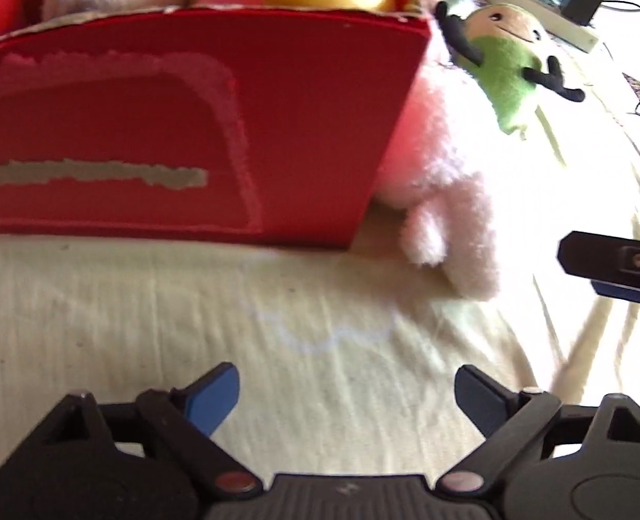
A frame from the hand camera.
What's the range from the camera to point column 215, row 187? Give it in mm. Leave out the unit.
147
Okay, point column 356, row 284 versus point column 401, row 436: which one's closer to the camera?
point column 401, row 436
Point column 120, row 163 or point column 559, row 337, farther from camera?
point column 559, row 337
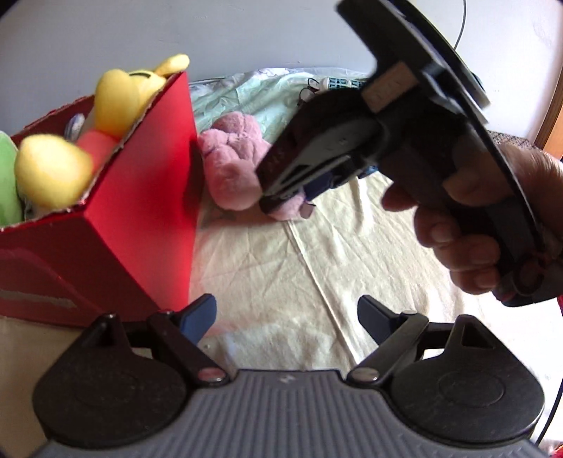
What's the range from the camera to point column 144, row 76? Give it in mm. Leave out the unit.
139
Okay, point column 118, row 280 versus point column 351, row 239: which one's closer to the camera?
point column 118, row 280
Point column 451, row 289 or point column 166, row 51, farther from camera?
point column 166, row 51
